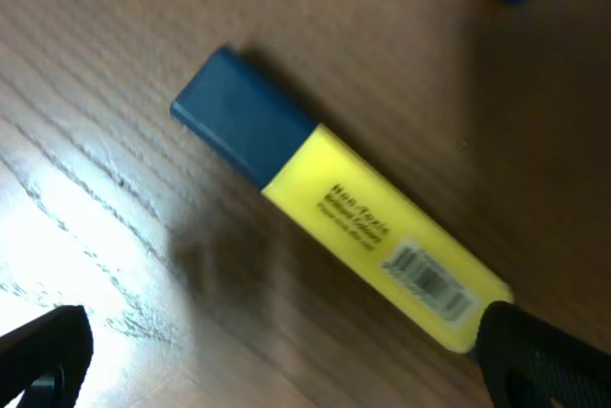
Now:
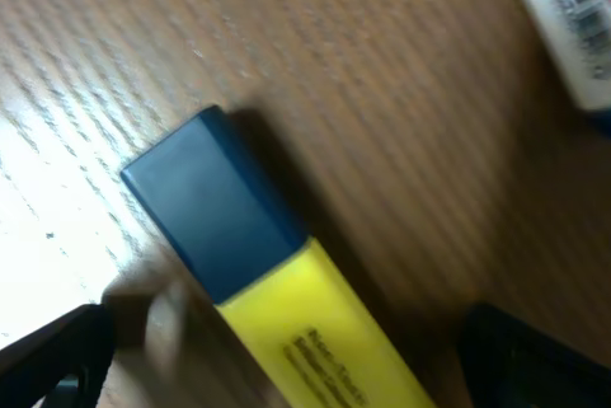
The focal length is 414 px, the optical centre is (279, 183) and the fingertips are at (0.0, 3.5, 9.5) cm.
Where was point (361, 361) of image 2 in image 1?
[377, 201]
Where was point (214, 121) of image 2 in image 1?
[227, 56]
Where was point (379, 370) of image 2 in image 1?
[391, 205]
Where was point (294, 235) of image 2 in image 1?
[307, 121]
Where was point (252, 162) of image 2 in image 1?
[261, 78]
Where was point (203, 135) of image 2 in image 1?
[222, 66]
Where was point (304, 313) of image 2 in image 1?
[327, 175]
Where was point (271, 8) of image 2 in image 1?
out of view
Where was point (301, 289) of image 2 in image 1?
[321, 158]
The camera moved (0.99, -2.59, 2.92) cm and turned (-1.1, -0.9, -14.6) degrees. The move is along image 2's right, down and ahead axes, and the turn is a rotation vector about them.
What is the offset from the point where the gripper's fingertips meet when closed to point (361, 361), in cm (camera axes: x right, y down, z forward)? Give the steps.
Match in image 1: (377, 201)
Lens distortion: small
Without the rotation = (377, 201) rotated by (1.1, 0.9, 14.6) degrees = (377, 218)
Parallax in y = 218 - 361 = -143 px
Pixels from centre = 218 - 183 = 35 px
Depth = (focal length * move down - pixels from centre * move ahead) / parallax = (414 * (-2.59) - 35 * 2.92) / (-143) = (-1072.26 - 102.2) / (-143) = -1174.46 / (-143) = 8.2 cm
Right of the camera = (x - centre x) * depth / focal length = (361 - 279) * 8.2 / 414 = 1.6 cm
Down from the camera = (y - centre y) * depth / focal length = (361 - 183) * 8.2 / 414 = 3.5 cm
Offset = (right, down, depth) - fingertips = (1.6, 3.5, 8.2) - (0.0, 3.5, 9.5) = (1.6, 0.0, -1.3) cm
If I closed now, would that point be between the fingertips? yes
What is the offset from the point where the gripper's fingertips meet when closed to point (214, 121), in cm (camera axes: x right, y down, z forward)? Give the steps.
Match in image 1: (227, 56)
Lens distortion: small
Without the rotation = (227, 56) rotated by (1.1, 0.9, 14.6) degrees = (268, 39)
Parallax in y = 39 - 121 = -82 px
Pixels from centre = 39 - 183 = -144 px
Depth = (focal length * move down - pixels from centre * move ahead) / parallax = (414 * (-2.59) - (-144) * 2.92) / (-82) = (-1072.26 - (-420.48)) / (-82) = -651.78 / (-82) = 7.9 cm
Right of the camera = (x - centre x) * depth / focal length = (214 - 279) * 7.9 / 414 = -1.2 cm
Down from the camera = (y - centre y) * depth / focal length = (121 - 183) * 7.9 / 414 = -1.2 cm
Offset = (right, down, depth) - fingertips = (-1.2, -1.2, 7.9) - (0.0, 3.5, 9.5) = (-1.2, -4.7, -1.6) cm
If I closed now, would that point be between the fingertips? no
